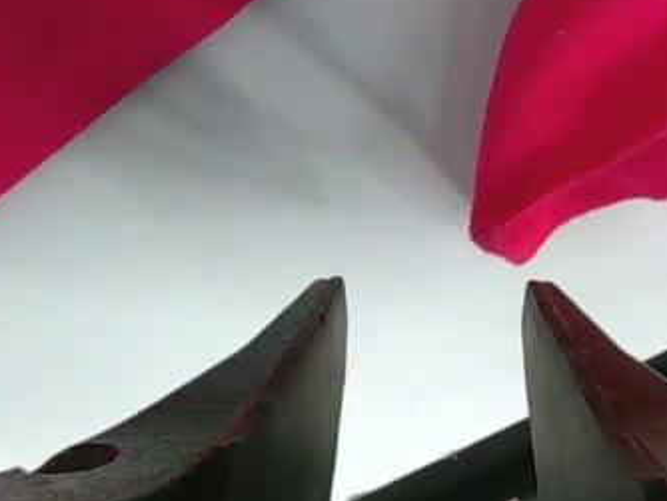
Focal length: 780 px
Work out how far the surface at (654,228) is from the surface at (126,26). [inches] 4.5 inches
ok so the surface at (456,496) and the surface at (654,228), which one is further away from the camera in this shot the surface at (456,496)
Which is farther away in this picture, the surface at (546,104) or the surface at (300,82)? the surface at (300,82)
